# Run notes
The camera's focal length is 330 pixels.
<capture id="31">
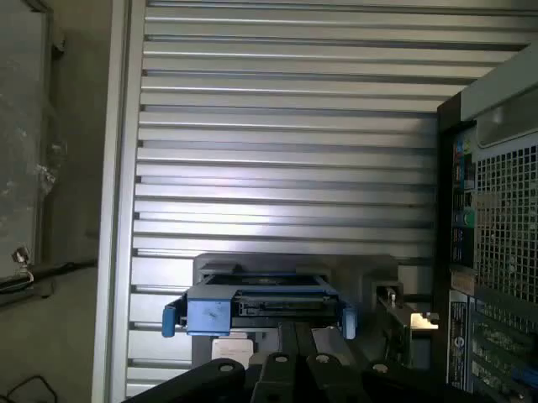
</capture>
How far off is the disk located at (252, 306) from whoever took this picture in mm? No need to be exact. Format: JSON {"value_mm": 204}
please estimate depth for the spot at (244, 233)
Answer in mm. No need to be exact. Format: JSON {"value_mm": 358}
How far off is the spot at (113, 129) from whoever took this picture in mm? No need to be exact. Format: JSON {"value_mm": 368}
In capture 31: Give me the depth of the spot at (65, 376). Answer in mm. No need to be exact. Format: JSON {"value_mm": 1175}
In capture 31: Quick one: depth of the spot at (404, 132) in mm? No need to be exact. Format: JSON {"value_mm": 358}
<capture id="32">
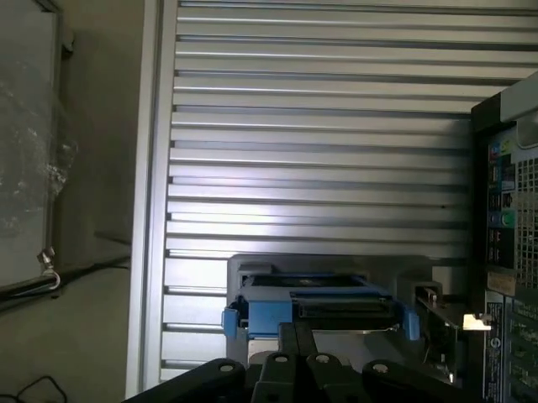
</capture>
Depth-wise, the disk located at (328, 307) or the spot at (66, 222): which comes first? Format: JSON {"value": "disk located at (328, 307)"}
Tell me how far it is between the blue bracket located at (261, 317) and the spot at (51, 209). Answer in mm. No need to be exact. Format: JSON {"value_mm": 1164}
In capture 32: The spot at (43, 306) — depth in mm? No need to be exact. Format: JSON {"value_mm": 1196}
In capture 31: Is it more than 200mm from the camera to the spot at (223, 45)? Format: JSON {"value": true}
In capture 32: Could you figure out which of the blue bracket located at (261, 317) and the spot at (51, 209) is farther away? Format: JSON {"value": "spot at (51, 209)"}
